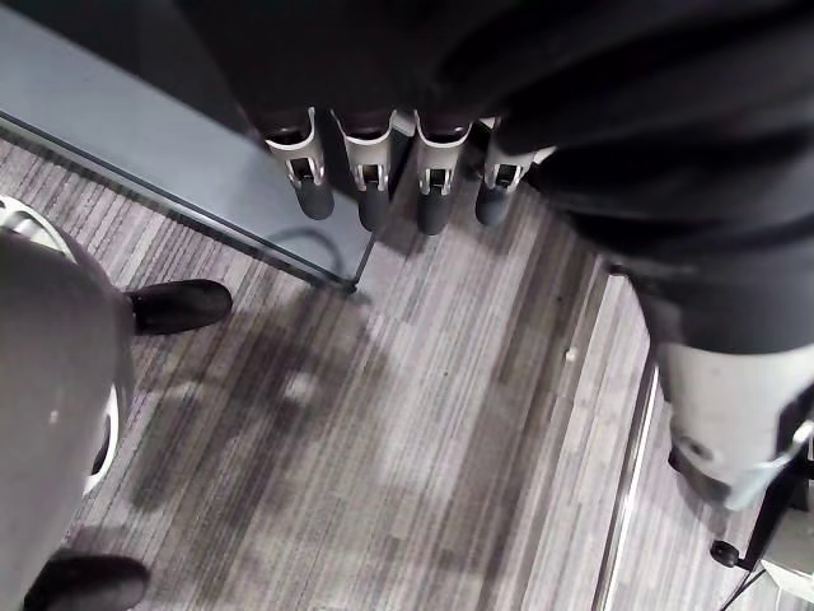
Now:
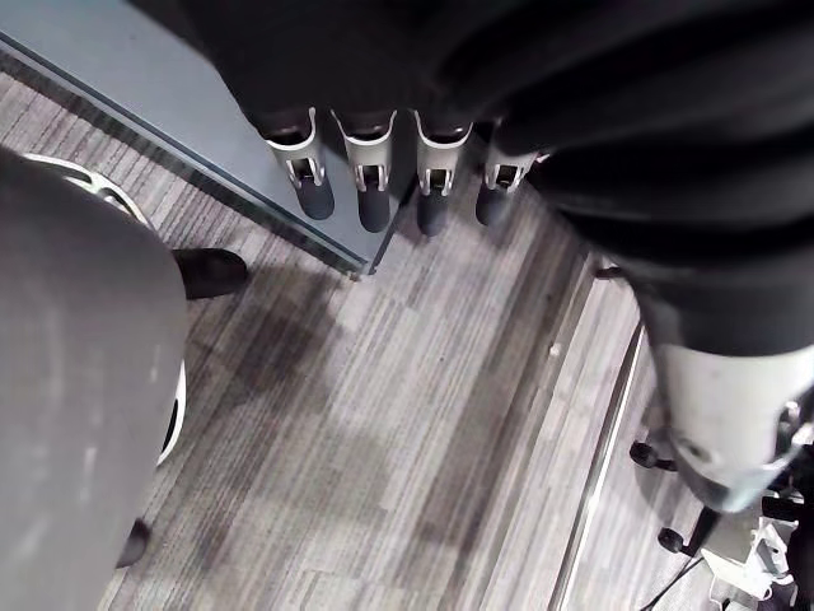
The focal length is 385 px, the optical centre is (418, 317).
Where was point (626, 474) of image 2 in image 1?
[666, 484]
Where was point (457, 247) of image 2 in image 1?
[452, 255]
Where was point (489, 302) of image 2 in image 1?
[492, 310]
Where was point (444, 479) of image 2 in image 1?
[459, 501]
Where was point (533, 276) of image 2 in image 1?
[539, 278]
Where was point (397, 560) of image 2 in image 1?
[414, 592]
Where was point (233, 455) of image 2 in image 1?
[229, 489]
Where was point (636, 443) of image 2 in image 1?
[671, 450]
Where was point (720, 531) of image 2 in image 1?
[782, 540]
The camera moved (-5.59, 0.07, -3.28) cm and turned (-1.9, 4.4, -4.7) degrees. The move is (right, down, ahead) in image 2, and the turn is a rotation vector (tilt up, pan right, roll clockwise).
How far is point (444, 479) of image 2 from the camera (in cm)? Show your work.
In image 1: (459, 501)
Lens distortion: small
Without the rotation = (459, 501) rotated by (1.9, -4.4, 4.7) degrees = (415, 486)
Disparity in x = 415 - 444 = -29 px
Pixels from centre = 415 - 418 = -3 px
Depth = (focal length * move right - pixels from centre * move ahead) / disparity = (385 * (-5.59) - (-3) * (-3.28)) / (-29) = (-2152.15 - 9.84) / (-29) = -2161.99 / (-29) = 74.6 cm
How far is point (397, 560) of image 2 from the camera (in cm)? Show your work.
In image 1: (414, 592)
Lens distortion: small
Without the rotation = (414, 592) rotated by (1.9, -4.4, 4.7) degrees = (363, 572)
Disparity in x = 363 - 397 = -34 px
Pixels from centre = 363 - 418 = -55 px
Depth = (focal length * move right - pixels from centre * move ahead) / disparity = (385 * (-5.59) - (-55) * (-3.28)) / (-34) = (-2152.15 - 180.4) / (-34) = -2332.55 / (-34) = 68.6 cm
